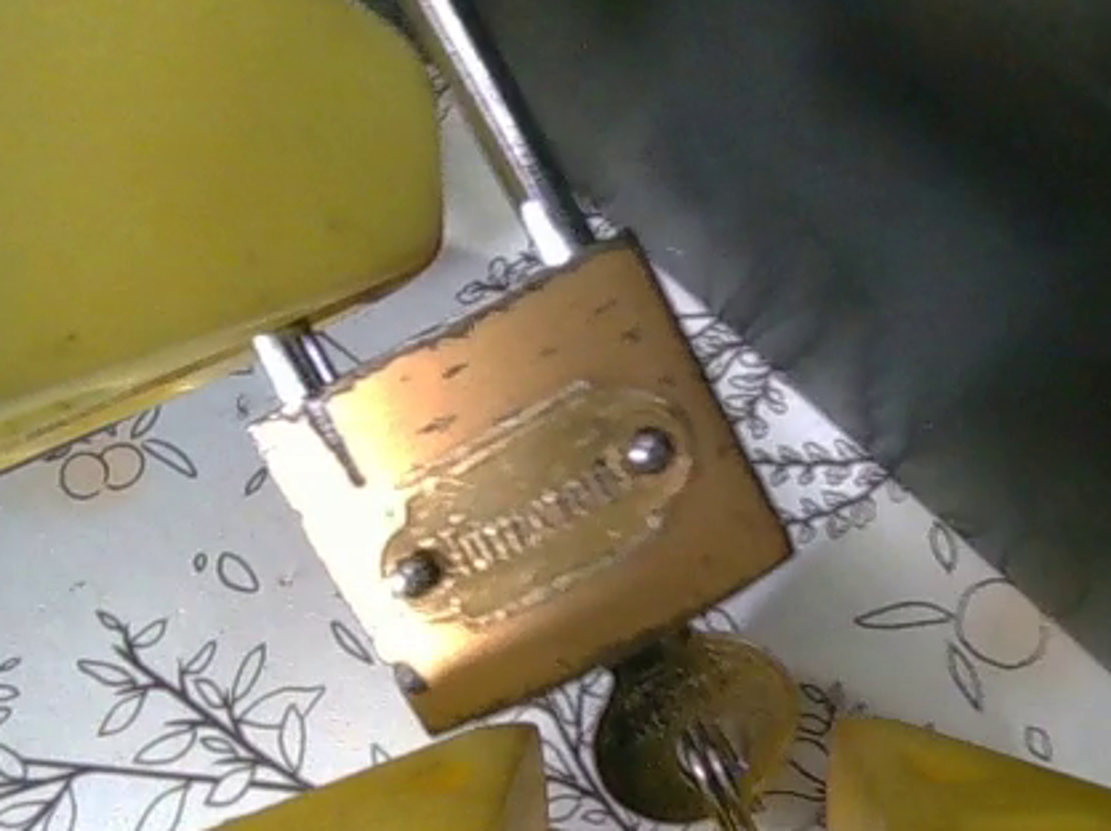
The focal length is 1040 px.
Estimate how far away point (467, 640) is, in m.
0.069
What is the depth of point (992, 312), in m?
0.070
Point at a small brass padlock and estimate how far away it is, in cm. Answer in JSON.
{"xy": [555, 499], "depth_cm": 6.9}
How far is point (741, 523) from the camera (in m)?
0.070
